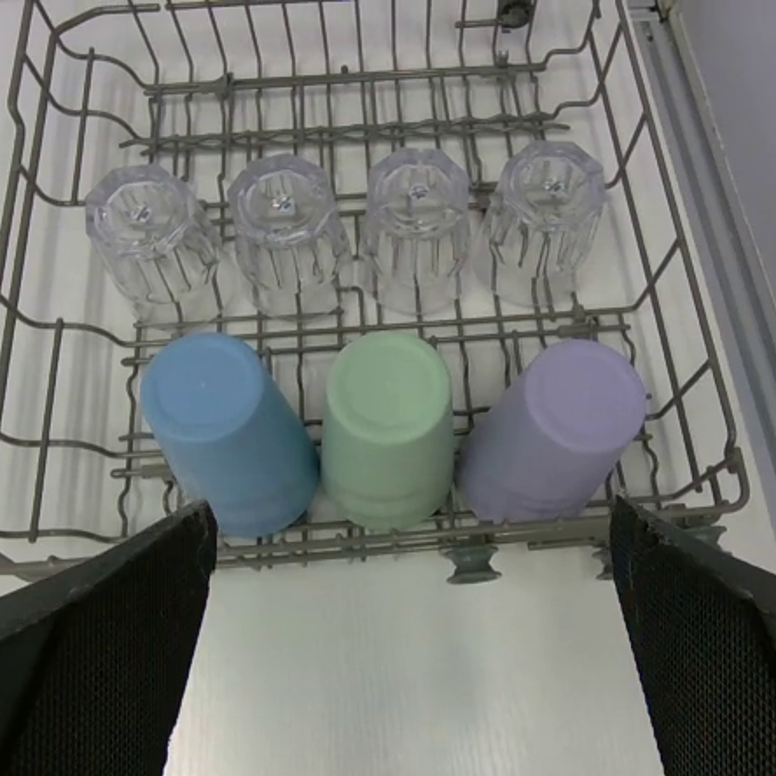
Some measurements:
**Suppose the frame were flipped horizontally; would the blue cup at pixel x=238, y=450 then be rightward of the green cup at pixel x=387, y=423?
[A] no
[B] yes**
B

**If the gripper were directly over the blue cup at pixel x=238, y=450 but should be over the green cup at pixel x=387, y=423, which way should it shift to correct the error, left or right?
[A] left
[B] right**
B

